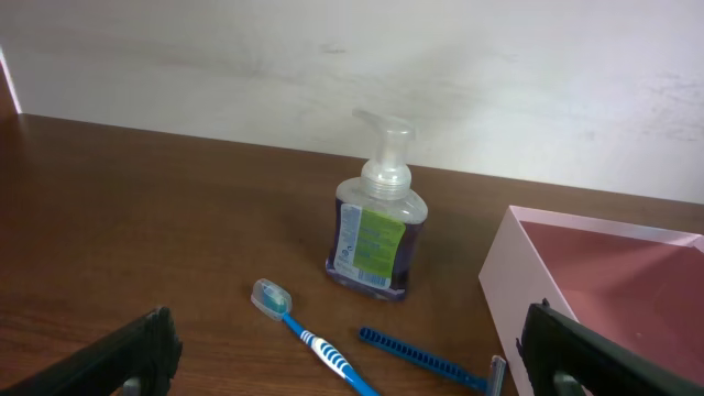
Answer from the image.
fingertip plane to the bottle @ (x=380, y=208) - 18.8 cm
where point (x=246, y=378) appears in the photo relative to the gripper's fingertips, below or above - below
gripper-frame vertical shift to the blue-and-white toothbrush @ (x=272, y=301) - down by 13.7 cm
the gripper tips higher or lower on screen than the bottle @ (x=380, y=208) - lower
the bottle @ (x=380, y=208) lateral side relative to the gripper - right
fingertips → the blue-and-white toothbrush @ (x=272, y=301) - 22.1 cm
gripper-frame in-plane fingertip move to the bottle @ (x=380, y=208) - right by 2.2 cm / down by 6.3 cm
